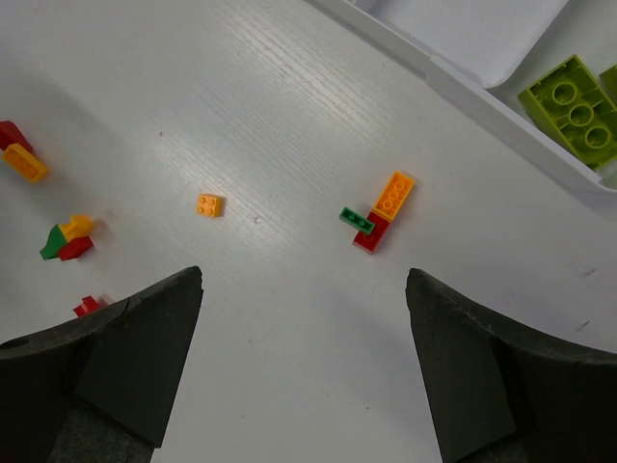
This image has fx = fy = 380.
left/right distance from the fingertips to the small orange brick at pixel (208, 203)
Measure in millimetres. left: 80
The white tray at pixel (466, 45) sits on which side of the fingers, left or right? right
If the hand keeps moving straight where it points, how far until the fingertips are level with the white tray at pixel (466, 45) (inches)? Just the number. 6.8
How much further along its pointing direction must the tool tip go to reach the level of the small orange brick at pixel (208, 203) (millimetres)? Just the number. 123
